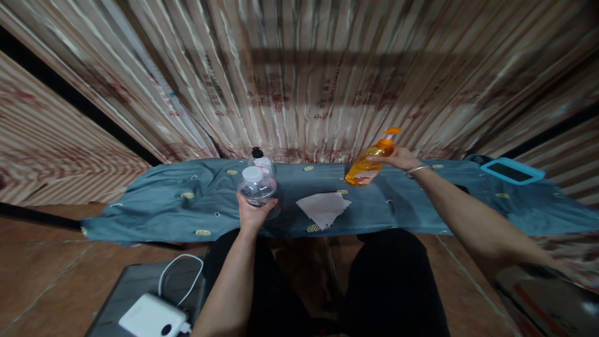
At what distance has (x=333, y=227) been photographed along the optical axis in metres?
0.428

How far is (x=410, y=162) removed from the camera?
0.356 meters

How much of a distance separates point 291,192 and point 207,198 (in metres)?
0.283

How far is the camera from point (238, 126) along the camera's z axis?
37.69 inches

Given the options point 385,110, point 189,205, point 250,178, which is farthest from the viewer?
point 385,110

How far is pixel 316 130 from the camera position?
972 mm

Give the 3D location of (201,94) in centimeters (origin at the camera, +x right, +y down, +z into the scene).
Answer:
(-46.7, -51.5, 75.1)

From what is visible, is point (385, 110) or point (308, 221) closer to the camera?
point (308, 221)

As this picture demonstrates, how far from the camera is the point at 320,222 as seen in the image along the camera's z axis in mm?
432

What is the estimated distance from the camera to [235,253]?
0.288 metres

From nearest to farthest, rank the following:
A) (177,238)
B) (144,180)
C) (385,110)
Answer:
(177,238), (144,180), (385,110)

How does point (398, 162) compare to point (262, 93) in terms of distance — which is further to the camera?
point (262, 93)

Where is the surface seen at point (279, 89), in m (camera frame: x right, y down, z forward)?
(-0.074, -0.542, 0.737)

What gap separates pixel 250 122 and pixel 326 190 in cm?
74.9

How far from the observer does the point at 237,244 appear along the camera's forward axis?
0.986 feet

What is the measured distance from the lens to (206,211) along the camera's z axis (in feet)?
1.488

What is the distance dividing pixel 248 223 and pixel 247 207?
0.151ft

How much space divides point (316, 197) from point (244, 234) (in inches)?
10.58

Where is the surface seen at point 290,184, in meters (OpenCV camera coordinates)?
(-0.014, 0.062, 0.561)

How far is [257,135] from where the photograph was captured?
1026 millimetres

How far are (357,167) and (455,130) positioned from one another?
3.259ft

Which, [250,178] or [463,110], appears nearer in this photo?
[250,178]

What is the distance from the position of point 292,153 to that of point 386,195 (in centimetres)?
74.4
